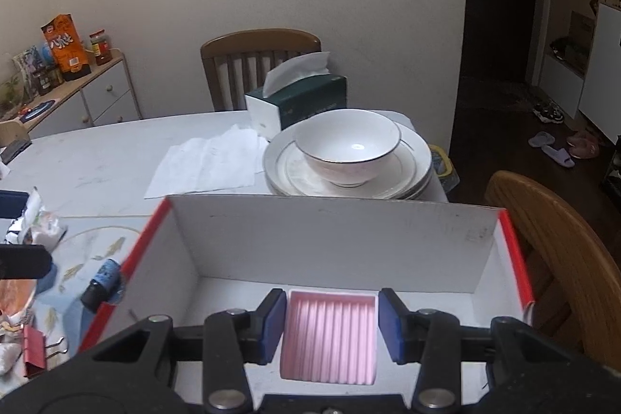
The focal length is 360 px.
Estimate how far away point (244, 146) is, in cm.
53.0
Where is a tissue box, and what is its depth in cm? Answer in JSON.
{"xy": [313, 95], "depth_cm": 52.2}
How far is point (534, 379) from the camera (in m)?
0.057
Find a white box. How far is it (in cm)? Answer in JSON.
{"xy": [207, 254], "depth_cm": 32.2}
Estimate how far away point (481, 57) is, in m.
2.541
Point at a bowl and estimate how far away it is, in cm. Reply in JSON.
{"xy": [345, 146], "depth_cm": 41.0}
